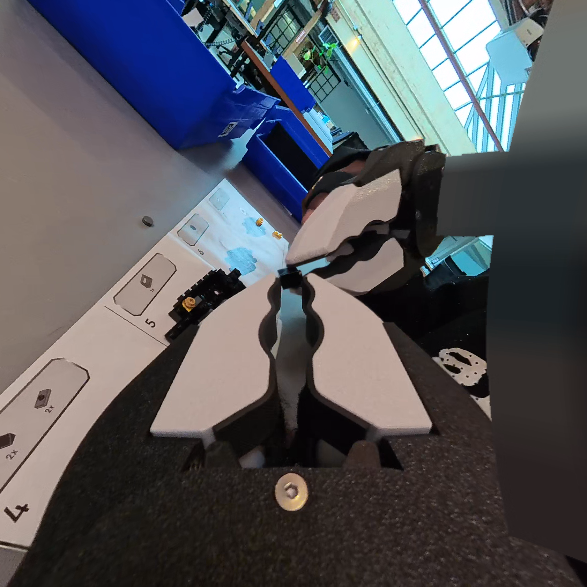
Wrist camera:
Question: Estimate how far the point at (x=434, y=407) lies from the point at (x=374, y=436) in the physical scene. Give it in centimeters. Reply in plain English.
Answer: The actual distance between the point at (x=374, y=436) and the point at (x=434, y=407) is close to 1.7 centimetres.

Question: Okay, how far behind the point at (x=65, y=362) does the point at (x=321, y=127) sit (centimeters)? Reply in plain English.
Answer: Depth-wise, the point at (x=321, y=127) exceeds the point at (x=65, y=362) by 256.3 centimetres.

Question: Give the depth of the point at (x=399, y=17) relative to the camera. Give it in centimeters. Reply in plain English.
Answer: Along the camera's viewing axis, the point at (x=399, y=17) is 489.4 centimetres out.

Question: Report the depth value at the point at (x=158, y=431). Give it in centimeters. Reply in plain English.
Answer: Along the camera's viewing axis, the point at (x=158, y=431) is 6.3 centimetres out.

